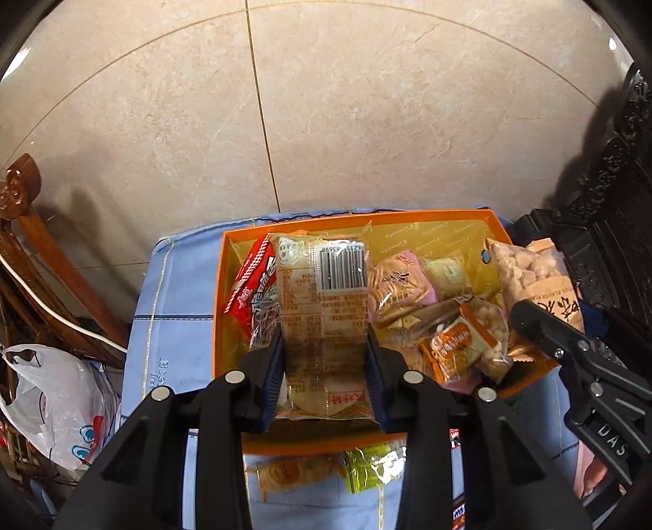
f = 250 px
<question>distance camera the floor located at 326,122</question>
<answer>25 centimetres.</answer>
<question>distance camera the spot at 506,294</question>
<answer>12 centimetres.</answer>
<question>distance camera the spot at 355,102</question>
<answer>23 centimetres.</answer>
